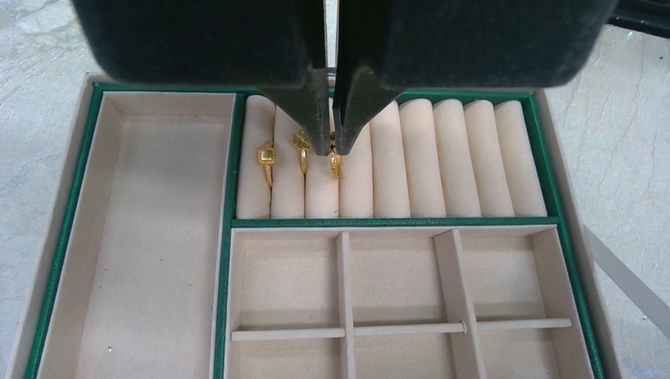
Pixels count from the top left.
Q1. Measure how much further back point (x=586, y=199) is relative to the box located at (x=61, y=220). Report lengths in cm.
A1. about 8.4 centimeters

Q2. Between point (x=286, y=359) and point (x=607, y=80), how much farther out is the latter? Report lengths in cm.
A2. about 11.7 centimeters

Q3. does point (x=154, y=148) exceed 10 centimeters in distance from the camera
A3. yes

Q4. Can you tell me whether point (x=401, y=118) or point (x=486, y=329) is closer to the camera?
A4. point (x=486, y=329)

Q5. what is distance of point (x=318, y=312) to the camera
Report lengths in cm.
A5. about 14.7 centimeters

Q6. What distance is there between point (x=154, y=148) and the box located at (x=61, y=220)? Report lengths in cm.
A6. about 5.1 centimeters

